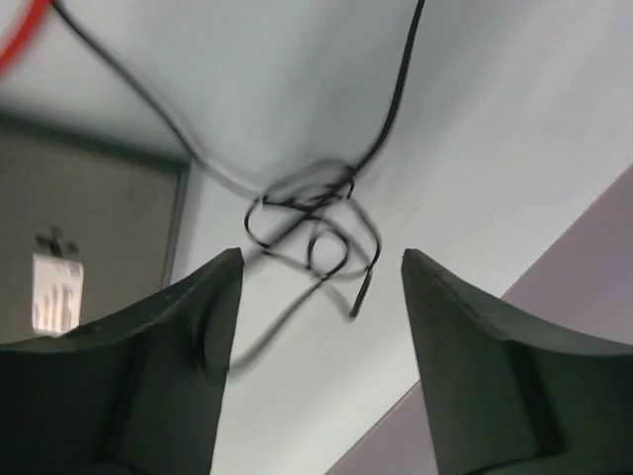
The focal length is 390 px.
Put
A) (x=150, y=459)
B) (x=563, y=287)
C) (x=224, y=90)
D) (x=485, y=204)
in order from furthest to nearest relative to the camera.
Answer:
(x=563, y=287) > (x=485, y=204) > (x=224, y=90) > (x=150, y=459)

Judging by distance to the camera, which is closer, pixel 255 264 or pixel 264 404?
pixel 255 264

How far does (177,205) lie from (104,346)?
127mm

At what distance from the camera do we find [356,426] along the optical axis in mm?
251

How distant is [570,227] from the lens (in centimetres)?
20.6

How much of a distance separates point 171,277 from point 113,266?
0.029 meters

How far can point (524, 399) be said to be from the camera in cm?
5.8

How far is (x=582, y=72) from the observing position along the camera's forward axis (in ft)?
0.569

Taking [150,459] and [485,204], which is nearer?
[150,459]

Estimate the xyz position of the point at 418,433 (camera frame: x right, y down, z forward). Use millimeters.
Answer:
(67, 132, 261)

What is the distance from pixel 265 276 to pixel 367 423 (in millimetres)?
127

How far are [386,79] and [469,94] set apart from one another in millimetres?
39

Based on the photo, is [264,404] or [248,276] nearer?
[248,276]

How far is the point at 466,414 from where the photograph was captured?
0.081 meters

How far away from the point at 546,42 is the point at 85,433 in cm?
20.7

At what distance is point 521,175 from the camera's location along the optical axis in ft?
0.627

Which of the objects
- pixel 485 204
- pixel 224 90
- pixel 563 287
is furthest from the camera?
pixel 563 287

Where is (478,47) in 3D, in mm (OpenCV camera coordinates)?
(68, -83, 165)

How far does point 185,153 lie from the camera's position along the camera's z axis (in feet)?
0.565

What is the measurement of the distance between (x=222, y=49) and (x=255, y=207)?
6.9 cm

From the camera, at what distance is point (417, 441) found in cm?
26.4

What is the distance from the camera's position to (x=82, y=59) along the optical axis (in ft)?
0.505

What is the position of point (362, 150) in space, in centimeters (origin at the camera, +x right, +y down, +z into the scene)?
(1.9, -4.1, 17.9)
